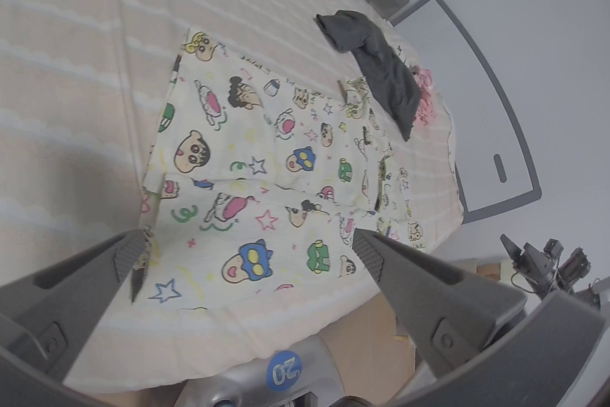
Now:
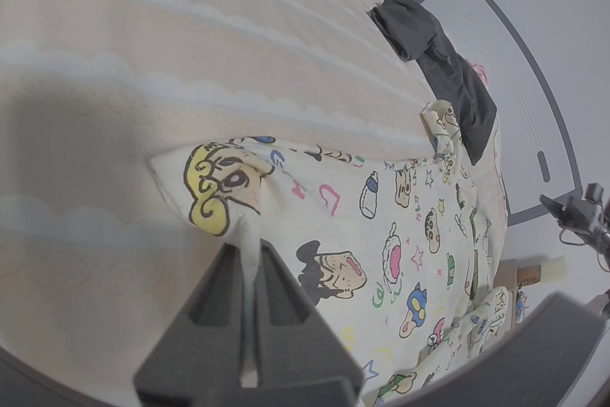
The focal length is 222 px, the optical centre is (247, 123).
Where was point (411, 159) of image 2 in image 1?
[314, 90]
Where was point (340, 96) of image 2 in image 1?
[263, 47]
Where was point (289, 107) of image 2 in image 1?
[231, 42]
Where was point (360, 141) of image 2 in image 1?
[269, 66]
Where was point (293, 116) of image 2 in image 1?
[232, 45]
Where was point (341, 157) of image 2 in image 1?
[253, 63]
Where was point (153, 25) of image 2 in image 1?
[181, 3]
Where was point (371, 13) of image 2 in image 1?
[315, 18]
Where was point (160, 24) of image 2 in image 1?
[183, 4]
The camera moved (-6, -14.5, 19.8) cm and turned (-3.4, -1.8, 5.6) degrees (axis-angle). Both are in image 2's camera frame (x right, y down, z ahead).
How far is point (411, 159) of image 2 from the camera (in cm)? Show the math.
Same point in image 1: (314, 90)
Lens distortion: too large to triangulate
Estimated depth ≈ 22.4 cm
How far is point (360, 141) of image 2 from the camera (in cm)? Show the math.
Same point in image 1: (269, 66)
Lens distortion: too large to triangulate
Estimated depth ≈ 18.6 cm
